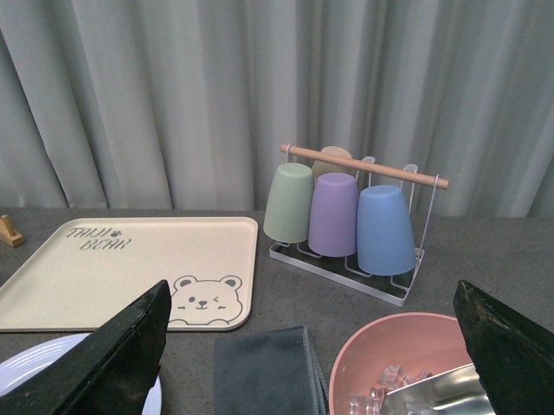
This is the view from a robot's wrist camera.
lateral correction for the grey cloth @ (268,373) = left
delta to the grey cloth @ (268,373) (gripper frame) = left by 0.019 m, then down by 0.286 m, then forward by 0.170 m
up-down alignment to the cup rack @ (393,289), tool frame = down by 0.282 m
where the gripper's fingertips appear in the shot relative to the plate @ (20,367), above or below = above
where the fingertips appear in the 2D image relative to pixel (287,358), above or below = above
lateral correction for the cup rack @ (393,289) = right
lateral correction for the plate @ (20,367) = left
